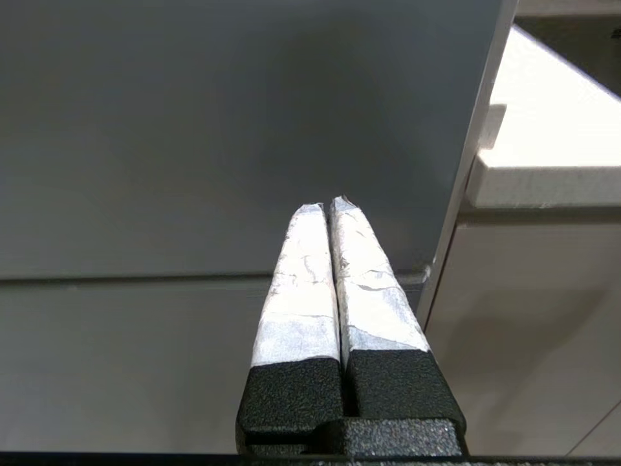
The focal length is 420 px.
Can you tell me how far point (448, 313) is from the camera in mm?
445

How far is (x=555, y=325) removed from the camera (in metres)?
0.474

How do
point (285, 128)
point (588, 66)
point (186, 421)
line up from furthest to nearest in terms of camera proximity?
point (588, 66)
point (186, 421)
point (285, 128)

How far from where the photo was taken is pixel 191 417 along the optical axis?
1.303 ft

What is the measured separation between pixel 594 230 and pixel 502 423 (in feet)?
1.233

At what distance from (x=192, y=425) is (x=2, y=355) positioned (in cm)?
18.2

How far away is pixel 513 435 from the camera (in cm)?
64.6

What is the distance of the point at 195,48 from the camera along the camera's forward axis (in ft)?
0.616

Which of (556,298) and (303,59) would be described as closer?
(303,59)

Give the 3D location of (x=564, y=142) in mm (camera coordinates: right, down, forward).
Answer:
(215, -77, 367)

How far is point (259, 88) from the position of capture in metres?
0.203

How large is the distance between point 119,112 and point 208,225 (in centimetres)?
8.1

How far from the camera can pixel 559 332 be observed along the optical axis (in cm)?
48.4

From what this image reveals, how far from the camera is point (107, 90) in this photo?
0.196 metres

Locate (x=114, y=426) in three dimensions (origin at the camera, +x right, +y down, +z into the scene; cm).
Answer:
(-19.1, 18.8, 39.4)

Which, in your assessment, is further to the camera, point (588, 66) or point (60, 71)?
point (588, 66)

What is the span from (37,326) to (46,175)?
137mm

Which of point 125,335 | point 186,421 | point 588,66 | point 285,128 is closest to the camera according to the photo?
point 285,128

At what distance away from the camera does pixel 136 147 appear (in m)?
0.216

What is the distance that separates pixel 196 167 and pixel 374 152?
9.8cm

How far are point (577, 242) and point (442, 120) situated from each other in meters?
0.241

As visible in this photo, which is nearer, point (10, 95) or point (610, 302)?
point (10, 95)

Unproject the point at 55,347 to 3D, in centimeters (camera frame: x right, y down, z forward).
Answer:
(-19.8, 8.8, 31.2)
